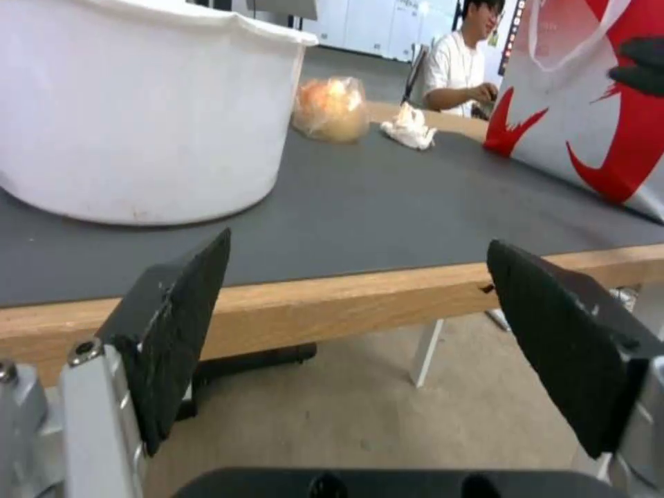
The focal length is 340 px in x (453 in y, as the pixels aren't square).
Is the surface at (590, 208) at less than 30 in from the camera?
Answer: Yes.
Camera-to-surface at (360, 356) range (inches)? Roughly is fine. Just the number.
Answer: 54
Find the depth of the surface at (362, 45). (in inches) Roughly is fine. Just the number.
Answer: 121
